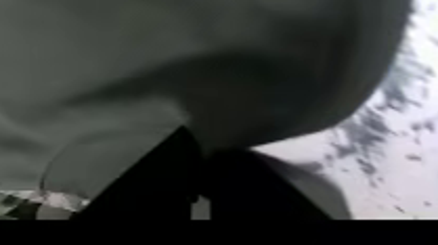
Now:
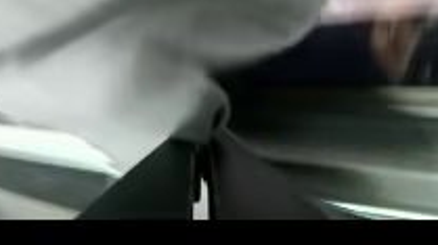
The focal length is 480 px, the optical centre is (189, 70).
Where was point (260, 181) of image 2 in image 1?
on the gripper
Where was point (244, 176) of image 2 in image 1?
on the gripper
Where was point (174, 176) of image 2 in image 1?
on the gripper
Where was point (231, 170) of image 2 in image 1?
on the gripper
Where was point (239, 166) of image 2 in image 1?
on the gripper
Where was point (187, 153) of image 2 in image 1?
on the gripper
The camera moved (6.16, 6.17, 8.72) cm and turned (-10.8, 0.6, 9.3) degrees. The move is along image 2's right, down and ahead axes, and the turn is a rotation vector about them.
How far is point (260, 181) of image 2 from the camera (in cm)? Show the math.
Match in image 1: it moves with the camera, so can't triangulate
Depth ≈ 11.7 cm
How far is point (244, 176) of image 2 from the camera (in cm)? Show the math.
Match in image 1: it moves with the camera, so can't triangulate
Depth ≈ 12.0 cm
